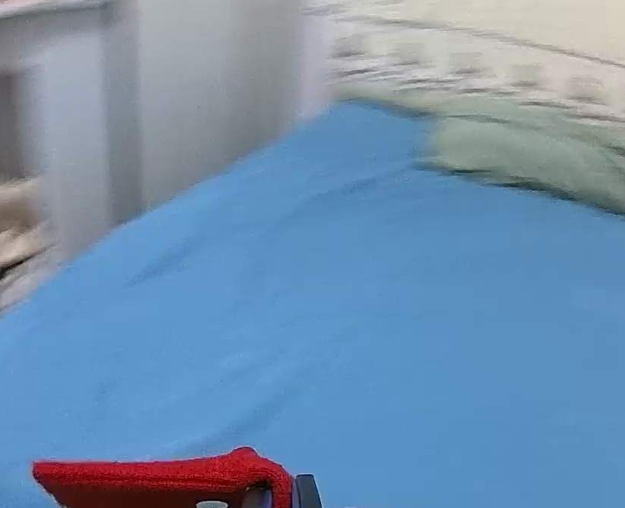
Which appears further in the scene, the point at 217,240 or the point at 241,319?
the point at 217,240

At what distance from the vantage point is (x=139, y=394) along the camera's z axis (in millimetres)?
417

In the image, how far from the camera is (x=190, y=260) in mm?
619

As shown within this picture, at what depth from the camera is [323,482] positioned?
0.360 m

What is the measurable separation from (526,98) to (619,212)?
0.503m

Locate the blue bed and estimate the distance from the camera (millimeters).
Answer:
[368,330], 542 millimeters

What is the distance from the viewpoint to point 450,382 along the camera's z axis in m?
0.479

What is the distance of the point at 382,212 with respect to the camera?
0.833m

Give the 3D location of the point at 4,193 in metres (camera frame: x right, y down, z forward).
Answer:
(-0.475, -0.113, 0.800)

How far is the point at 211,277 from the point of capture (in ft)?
1.952

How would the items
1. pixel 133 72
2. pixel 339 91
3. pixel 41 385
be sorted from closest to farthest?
pixel 41 385, pixel 133 72, pixel 339 91

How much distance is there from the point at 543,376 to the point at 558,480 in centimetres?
13.8

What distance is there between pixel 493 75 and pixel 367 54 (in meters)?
0.348

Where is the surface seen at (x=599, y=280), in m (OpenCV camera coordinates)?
(0.399, 0.021, 0.722)

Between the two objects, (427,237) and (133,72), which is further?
(133,72)

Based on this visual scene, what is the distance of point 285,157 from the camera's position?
3.277 ft

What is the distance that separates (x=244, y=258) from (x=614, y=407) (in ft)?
1.379

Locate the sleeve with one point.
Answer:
[156,489]

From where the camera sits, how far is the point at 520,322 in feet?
1.933
